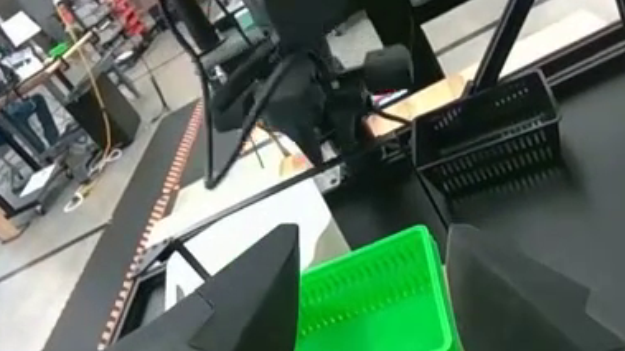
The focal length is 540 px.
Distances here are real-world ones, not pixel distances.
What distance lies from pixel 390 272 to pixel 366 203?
0.800 ft

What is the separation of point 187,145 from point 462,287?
356.7 centimetres

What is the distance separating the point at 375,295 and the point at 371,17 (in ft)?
2.250

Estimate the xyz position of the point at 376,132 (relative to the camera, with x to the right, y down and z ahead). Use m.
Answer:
(0.085, -0.057, 0.699)

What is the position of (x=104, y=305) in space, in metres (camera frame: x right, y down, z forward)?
(-0.947, 0.593, 2.486)

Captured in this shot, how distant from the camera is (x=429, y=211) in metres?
0.575

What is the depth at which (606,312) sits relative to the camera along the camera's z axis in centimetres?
6.8

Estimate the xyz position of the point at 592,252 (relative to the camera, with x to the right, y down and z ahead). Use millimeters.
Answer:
(229, 63, 430)

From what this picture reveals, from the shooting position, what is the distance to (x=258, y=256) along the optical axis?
8.9cm

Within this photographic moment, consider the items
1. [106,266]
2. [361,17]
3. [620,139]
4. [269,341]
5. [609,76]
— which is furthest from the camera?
[106,266]

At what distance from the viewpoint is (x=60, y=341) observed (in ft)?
7.962

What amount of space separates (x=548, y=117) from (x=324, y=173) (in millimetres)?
283

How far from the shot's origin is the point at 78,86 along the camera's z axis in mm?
4131

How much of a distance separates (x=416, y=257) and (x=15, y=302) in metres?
3.211

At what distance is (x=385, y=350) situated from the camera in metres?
0.389

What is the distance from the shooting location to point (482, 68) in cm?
60.4

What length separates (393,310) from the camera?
40.8cm

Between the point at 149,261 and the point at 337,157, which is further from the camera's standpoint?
the point at 149,261

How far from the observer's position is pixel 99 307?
249.1cm

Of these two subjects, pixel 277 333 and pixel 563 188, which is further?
pixel 563 188

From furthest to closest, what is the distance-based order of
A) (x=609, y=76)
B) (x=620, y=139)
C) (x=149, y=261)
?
(x=149, y=261) > (x=609, y=76) > (x=620, y=139)

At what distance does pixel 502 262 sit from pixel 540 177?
0.484 meters
